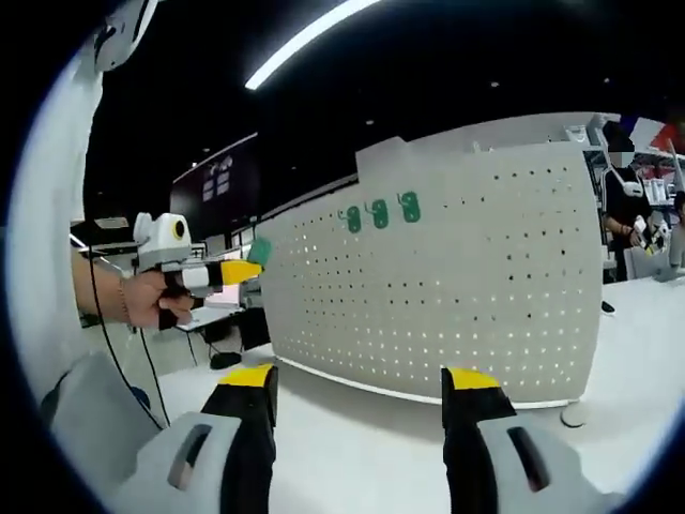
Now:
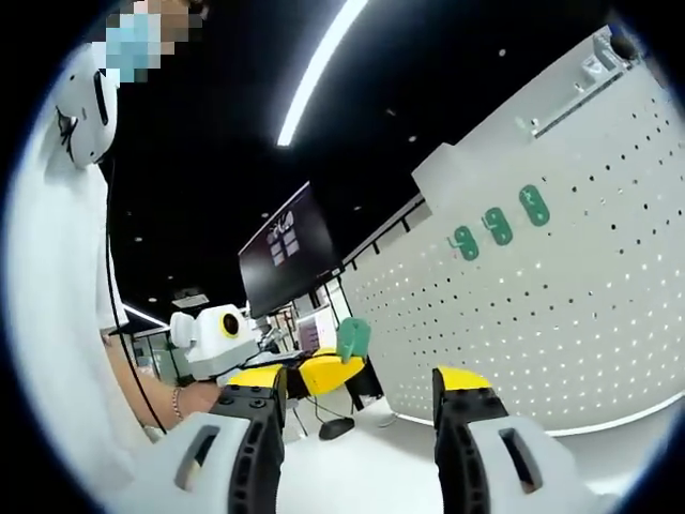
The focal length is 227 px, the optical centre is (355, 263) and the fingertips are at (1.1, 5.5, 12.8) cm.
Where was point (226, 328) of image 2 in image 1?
[176, 230]
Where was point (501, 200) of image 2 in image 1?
[388, 196]
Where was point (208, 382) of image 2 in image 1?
[155, 270]
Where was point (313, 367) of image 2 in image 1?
[229, 265]
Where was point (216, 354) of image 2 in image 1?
[165, 248]
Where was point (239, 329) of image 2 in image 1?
[183, 234]
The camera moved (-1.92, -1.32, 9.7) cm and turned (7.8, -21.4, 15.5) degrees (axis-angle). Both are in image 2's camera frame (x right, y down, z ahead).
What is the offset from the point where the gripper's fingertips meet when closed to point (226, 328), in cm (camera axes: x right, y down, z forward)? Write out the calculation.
Same point in image 1: (176, 230)
Lens distortion: too large to triangulate
Estimated depth: about 18.9 cm
Right of the camera: about -12.6 cm
Down from the camera: about 6.4 cm
From the fingertips = (right, down, depth) - fingertips = (-12.6, 6.4, 18.9) - (1.1, 5.5, 12.8) = (-13.7, 0.9, 6.1) cm
Between the fingers? no
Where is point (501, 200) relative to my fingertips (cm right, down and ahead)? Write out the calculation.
Same point in image 1: (388, 196)
Lens distortion: too large to triangulate
Estimated depth: about 21.3 cm
Right of the camera: about 16.6 cm
Down from the camera: about -7.1 cm
From the fingertips = (right, down, depth) - fingertips = (16.6, -7.1, 21.3) - (1.1, 5.5, 12.8) = (15.5, -12.6, 8.5) cm
Between the fingers? no
